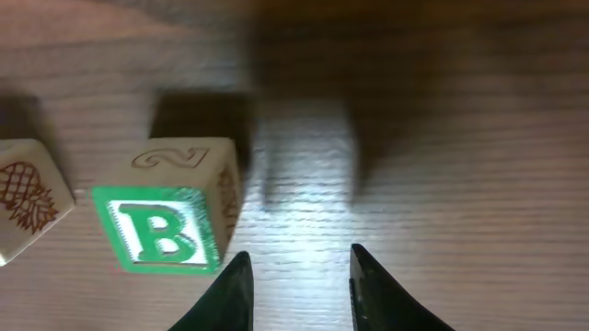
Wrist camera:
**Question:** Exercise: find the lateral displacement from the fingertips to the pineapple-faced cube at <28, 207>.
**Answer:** Left by 8.6 centimeters.

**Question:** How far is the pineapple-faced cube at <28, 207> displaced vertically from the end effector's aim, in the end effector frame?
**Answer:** Up by 1.8 centimeters.

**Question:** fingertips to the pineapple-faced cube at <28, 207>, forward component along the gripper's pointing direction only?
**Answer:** Approx. 0.9 centimeters.

